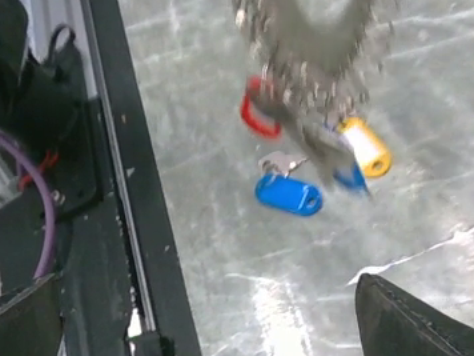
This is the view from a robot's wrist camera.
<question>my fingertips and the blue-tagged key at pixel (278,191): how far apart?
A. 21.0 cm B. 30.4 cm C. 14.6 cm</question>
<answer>A</answer>
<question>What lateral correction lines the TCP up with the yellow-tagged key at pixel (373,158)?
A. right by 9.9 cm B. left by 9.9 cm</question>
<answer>A</answer>
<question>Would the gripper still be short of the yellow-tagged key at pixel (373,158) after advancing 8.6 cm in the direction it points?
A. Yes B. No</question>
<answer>A</answer>
